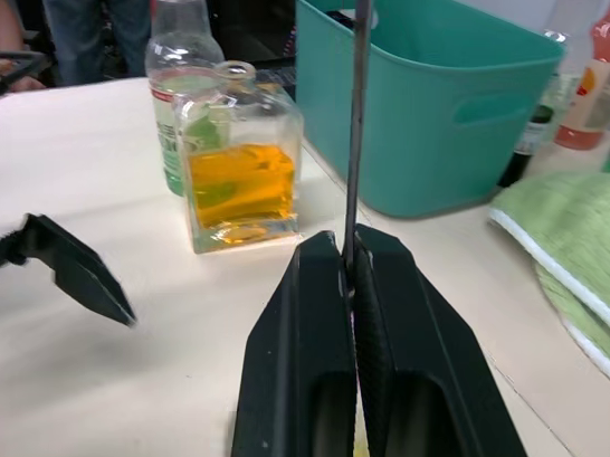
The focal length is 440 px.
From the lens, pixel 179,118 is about 29.2 cm away.
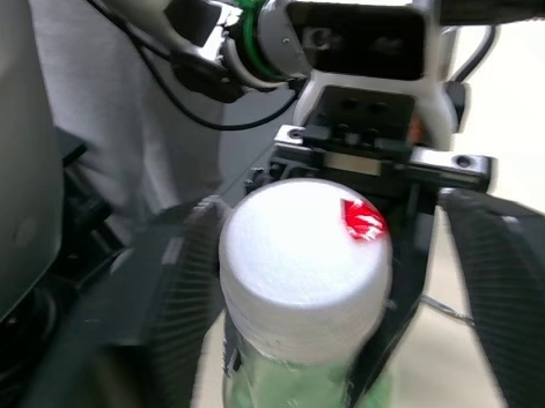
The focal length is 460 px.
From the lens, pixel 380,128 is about 15.5 cm away.
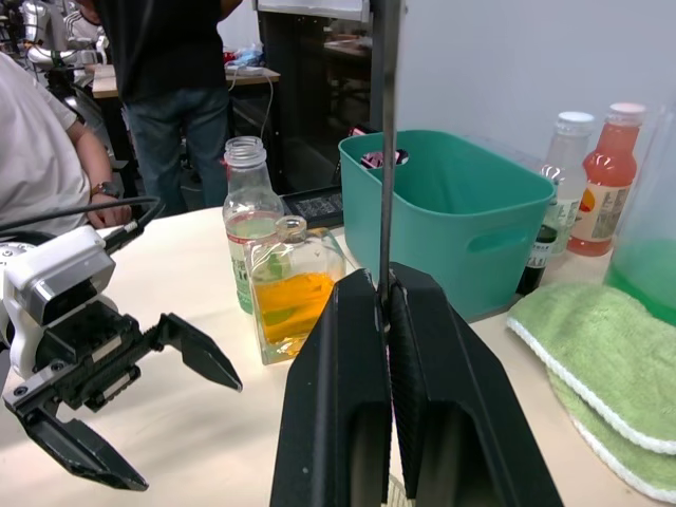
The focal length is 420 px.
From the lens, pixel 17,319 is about 21.7 cm away.
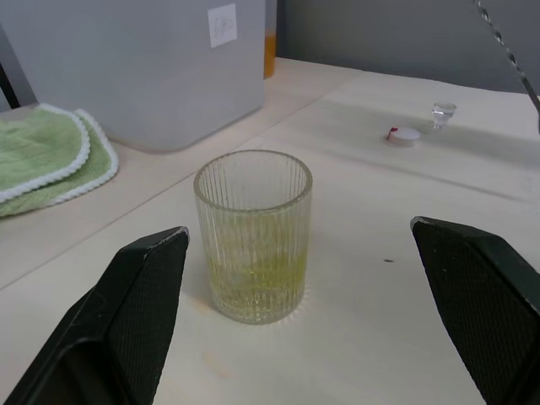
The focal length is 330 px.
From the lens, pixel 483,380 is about 6.8 cm away.
